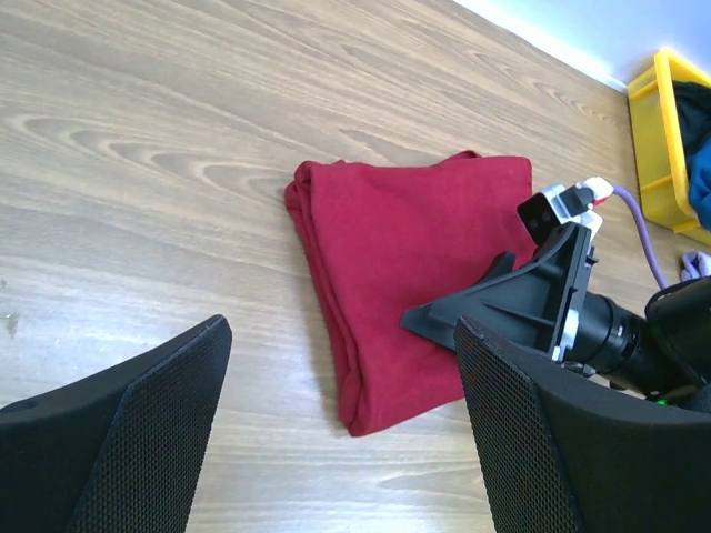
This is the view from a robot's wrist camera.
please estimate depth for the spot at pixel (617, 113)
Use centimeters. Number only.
60.3
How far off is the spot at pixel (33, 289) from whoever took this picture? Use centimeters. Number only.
26.0
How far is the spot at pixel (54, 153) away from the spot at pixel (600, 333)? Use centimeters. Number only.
39.3
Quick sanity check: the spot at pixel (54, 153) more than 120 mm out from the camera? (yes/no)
Yes
